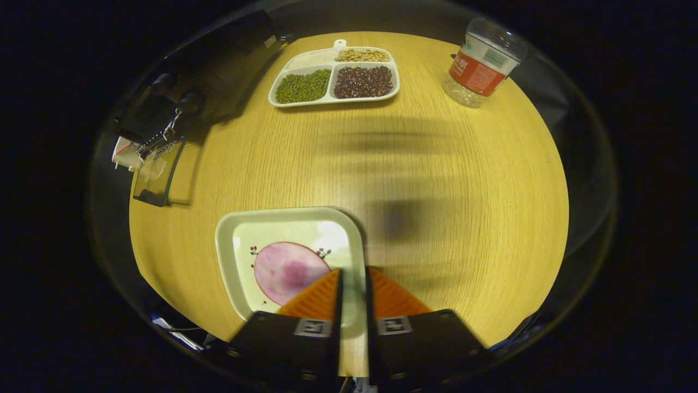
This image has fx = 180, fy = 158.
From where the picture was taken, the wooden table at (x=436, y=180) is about 14.8cm away.
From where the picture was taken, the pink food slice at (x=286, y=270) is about 14.8cm away.
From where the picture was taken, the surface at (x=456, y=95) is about 14.5cm away.
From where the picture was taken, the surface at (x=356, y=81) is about 15.8cm away.
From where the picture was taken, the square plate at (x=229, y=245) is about 15.7cm away.
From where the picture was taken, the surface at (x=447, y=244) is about 13.9cm away.
